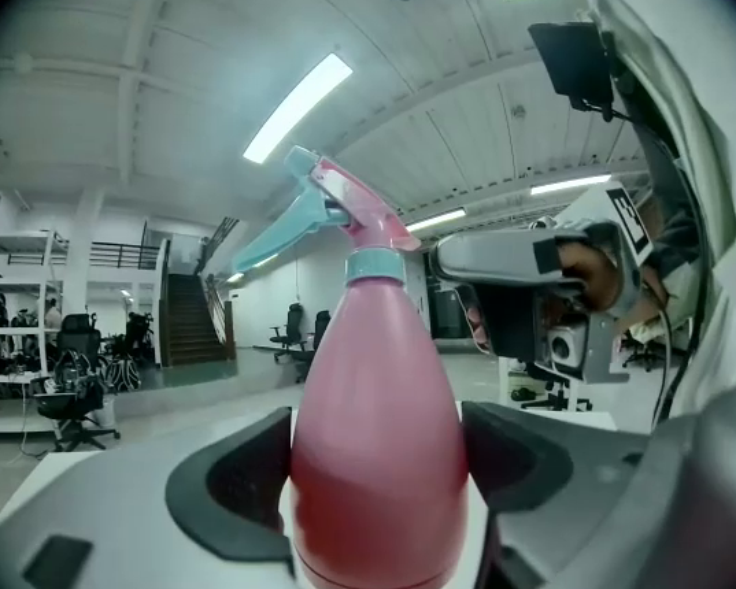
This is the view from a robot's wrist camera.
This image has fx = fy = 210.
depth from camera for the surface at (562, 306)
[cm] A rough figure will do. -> 12
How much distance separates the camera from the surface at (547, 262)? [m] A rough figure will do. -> 0.10
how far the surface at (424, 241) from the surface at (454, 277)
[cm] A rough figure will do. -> 477
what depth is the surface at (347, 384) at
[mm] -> 63
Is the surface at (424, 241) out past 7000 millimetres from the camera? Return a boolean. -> False
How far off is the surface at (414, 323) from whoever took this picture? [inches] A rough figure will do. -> 3
